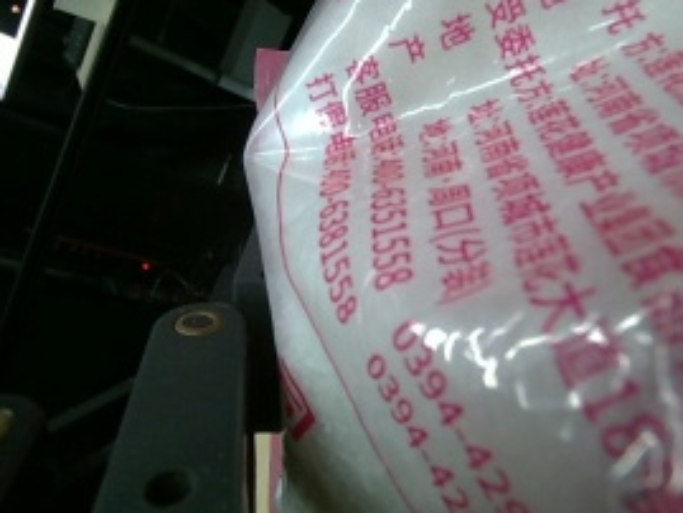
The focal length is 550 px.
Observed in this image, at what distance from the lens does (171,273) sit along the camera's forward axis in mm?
1953

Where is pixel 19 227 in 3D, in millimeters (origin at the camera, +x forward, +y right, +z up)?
(2240, -1298, 119)

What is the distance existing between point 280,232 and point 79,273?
202.4 centimetres

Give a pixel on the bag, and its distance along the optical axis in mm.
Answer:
[608,250], 59 mm

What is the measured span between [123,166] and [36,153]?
0.667m

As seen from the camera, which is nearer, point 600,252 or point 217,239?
point 600,252

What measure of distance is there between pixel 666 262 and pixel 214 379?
0.180ft

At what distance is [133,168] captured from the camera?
1599mm

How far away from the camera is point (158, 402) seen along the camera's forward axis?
0.221 ft

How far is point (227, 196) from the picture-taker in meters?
1.645

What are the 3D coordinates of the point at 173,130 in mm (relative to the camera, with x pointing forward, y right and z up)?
(1894, -574, 433)

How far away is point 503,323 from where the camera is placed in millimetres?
60

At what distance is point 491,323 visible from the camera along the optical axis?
6.1cm

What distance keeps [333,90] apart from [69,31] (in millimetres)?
2003

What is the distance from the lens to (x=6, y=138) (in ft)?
6.522

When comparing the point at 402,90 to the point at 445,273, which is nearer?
the point at 445,273

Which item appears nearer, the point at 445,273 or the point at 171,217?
the point at 445,273

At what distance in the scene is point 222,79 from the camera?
157.2cm
